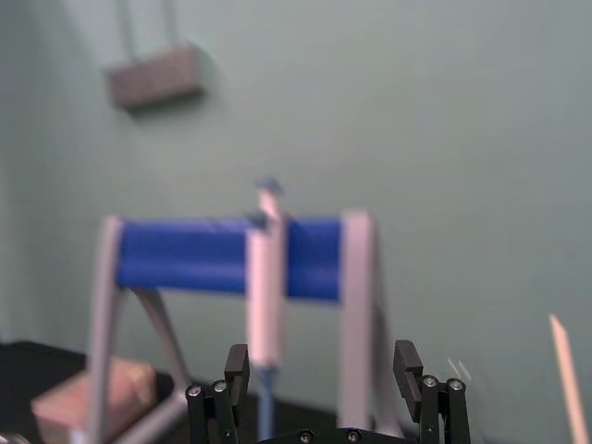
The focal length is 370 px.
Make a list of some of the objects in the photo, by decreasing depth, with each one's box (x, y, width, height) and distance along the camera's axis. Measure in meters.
gray wall box: [106, 44, 94, 66]; 0.763 m
pink box: [31, 358, 125, 86]; 0.428 m
wooden stick: [549, 314, 40, 130]; 0.263 m

